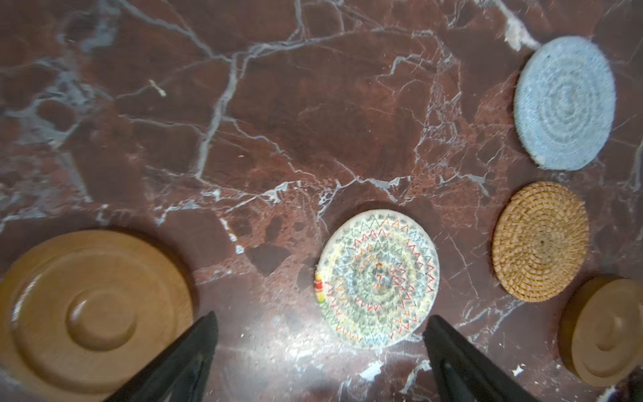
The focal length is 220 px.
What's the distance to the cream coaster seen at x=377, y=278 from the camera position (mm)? 180 mm.
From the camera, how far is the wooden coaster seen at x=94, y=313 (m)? 0.147 m.
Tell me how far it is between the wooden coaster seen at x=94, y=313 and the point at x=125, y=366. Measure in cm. 3.9 cm.
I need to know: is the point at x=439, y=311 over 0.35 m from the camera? Nope.
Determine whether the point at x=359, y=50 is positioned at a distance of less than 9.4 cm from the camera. Nope.
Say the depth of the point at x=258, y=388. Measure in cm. 17.6 cm.
